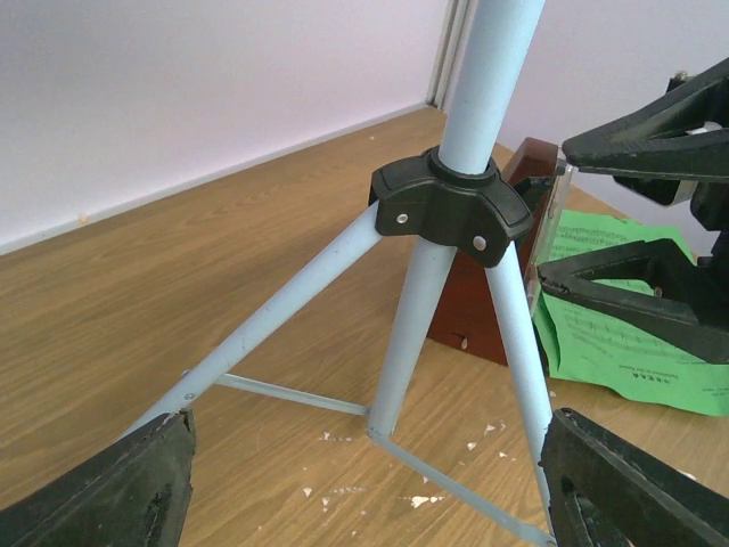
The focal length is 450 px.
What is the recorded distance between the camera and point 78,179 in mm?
487

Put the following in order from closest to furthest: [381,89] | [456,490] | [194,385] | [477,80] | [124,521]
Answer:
[124,521], [477,80], [194,385], [456,490], [381,89]

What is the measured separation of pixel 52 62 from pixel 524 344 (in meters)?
0.477

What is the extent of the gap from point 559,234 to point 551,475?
54.6 centimetres

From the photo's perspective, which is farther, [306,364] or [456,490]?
[306,364]

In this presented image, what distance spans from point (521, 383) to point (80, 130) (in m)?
0.492

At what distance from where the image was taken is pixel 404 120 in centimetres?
75.2

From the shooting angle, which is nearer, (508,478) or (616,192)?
(508,478)

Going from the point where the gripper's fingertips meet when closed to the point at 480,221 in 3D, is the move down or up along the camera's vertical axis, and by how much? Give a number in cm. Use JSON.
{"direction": "up", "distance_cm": 5.5}

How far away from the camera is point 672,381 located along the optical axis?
0.428m

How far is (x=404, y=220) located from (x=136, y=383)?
308 millimetres

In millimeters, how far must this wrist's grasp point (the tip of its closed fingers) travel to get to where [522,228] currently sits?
99

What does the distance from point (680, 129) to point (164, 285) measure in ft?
1.409

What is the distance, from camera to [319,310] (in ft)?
1.472

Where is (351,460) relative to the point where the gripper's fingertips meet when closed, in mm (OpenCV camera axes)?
(-10, 109, 254)

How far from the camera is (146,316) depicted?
1.377 feet

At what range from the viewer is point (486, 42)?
134 mm

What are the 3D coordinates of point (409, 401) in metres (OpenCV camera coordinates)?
(0.041, 0.107, 0.389)

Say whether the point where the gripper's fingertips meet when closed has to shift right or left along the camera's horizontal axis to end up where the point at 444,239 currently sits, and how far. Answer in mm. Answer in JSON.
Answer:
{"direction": "right", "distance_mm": 32}

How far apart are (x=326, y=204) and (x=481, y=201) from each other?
1.389 feet

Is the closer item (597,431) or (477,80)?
(597,431)

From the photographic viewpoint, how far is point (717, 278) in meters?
0.198

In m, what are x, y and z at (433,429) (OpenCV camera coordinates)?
(0.059, 0.126, 0.373)

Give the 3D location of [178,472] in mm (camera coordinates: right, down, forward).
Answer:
(-37, 39, 88)

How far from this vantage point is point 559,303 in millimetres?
479

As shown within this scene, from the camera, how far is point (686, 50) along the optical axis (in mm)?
552

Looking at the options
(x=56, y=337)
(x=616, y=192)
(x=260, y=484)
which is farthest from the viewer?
(x=616, y=192)
